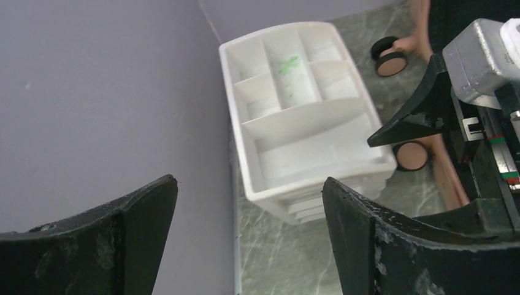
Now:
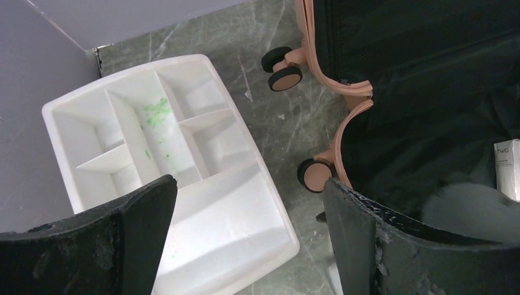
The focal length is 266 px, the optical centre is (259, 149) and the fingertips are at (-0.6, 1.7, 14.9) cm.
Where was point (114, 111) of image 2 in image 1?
[265, 52]
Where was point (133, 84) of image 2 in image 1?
[278, 39]
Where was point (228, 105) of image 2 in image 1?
[345, 59]
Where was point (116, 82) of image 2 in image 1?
[269, 33]
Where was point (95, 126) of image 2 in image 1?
[242, 71]
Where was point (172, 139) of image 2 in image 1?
[296, 84]
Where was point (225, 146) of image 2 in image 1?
[338, 92]
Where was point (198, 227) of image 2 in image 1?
[305, 148]
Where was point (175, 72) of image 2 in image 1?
[309, 34]
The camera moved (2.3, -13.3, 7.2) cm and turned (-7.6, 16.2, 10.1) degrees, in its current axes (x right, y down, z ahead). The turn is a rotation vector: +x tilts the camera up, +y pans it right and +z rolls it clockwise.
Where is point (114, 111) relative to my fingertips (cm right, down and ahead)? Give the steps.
Match in image 1: (265, 52)
Lens distortion: small
Without the rotation = (265, 52) rotated by (7.6, -16.2, -10.1) degrees = (164, 12)
Parallax in y = 12 − 111 = -99 px
Pixels from centre = 12 − 149 = -137 px
Depth = (focal length × move down − pixels from centre × move ahead) / parallax = (266 × (-13.3) − (-137) × 7.2) / (-99) = (-3537.8 − (-986.4)) / (-99) = -2551.4 / (-99) = 25.8 cm
Right of the camera = (x − centre x) × depth / focal length = (114 − 259) × 25.8 / 266 = -14.1 cm
Down from the camera = (y − centre y) × depth / focal length = (111 − 149) × 25.8 / 266 = -3.7 cm
Offset = (right, down, depth) − fingertips = (-14.1, -3.7, 25.8) − (-0.6, 1.7, 14.9) = (-13.5, -5.4, 10.9) cm
Between the fingers? no
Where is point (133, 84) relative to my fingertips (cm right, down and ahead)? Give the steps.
Match in image 1: (278, 39)
Lens distortion: small
Without the rotation = (278, 39) rotated by (7.6, -16.2, -10.1) degrees = (176, -4)
Parallax in y = -4 − 84 = -88 px
Pixels from centre = -4 − 149 = -153 px
Depth = (focal length × move down − pixels from centre × move ahead) / parallax = (266 × (-13.3) − (-153) × 7.2) / (-88) = (-3537.8 − (-1101.6)) / (-88) = -2436.2 / (-88) = 27.7 cm
Right of the camera = (x − centre x) × depth / focal length = (133 − 259) × 27.7 / 266 = -13.1 cm
Down from the camera = (y − centre y) × depth / focal length = (84 − 149) × 27.7 / 266 = -6.8 cm
Offset = (right, down, depth) − fingertips = (-13.1, -6.8, 27.7) − (-0.6, 1.7, 14.9) = (-12.5, -8.5, 12.8) cm
Between the fingers? no
